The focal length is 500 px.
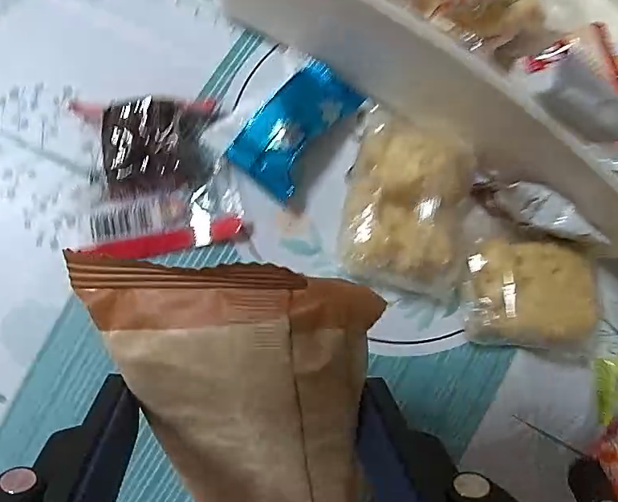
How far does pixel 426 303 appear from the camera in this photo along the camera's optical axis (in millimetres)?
265

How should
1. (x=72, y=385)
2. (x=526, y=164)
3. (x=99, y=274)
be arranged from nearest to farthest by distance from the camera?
(x=99, y=274)
(x=72, y=385)
(x=526, y=164)

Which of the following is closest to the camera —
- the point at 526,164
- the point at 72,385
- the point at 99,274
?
the point at 99,274

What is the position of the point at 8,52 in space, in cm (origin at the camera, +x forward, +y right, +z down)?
(23.7, -17.3, -12.1)

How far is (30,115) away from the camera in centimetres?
23.6

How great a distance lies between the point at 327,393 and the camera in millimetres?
100

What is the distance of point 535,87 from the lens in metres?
0.19

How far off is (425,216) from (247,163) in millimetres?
92

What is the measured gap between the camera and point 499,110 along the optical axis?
0.22 metres

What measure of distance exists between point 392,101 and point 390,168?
5.3 centimetres

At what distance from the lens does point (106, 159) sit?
0.23 metres

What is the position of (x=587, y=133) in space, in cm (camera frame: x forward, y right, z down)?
(20.3, 13.2, -5.5)

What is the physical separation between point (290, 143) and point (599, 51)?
20.7cm

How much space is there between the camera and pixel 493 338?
26.5 centimetres

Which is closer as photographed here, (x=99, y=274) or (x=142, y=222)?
(x=99, y=274)

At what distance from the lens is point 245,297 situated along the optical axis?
0.09 m

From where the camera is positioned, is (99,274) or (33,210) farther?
(33,210)

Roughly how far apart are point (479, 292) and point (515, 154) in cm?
7.6

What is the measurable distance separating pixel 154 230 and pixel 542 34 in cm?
29.3

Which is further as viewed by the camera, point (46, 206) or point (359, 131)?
point (359, 131)

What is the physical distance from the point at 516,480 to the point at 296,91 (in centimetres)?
26.0

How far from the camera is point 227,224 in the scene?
24.9cm

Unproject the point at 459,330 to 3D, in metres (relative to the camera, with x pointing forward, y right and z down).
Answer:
(0.268, 0.085, 0.044)
